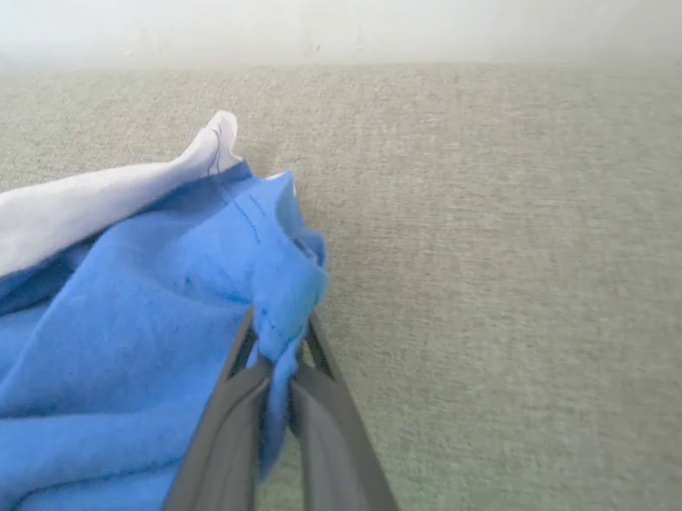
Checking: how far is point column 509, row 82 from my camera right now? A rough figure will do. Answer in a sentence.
The z-distance from the camera to point column 509, row 82 is 0.25 m.
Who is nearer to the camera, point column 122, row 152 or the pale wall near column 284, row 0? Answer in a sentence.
Between the pale wall near column 284, row 0 and point column 122, row 152, the nearer to the camera turns out to be point column 122, row 152.
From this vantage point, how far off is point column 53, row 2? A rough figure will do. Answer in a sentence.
The camera's distance to point column 53, row 2 comes out to 0.34 m.
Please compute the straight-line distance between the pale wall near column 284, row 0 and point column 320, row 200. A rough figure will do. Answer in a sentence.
Point column 320, row 200 lies at a distance from the pale wall near column 284, row 0 of about 0.22 m.
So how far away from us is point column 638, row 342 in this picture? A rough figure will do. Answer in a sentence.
Relative to the camera, point column 638, row 342 sits at a depth of 0.17 m.
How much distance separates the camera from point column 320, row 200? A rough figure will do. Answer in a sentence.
Point column 320, row 200 appears at a camera distance of 0.20 m.
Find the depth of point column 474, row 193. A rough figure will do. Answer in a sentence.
Relative to the camera, point column 474, row 193 sits at a depth of 0.20 m.
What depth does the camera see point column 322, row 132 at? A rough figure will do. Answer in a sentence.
In this image, the depth of point column 322, row 132 is roughly 0.23 m.
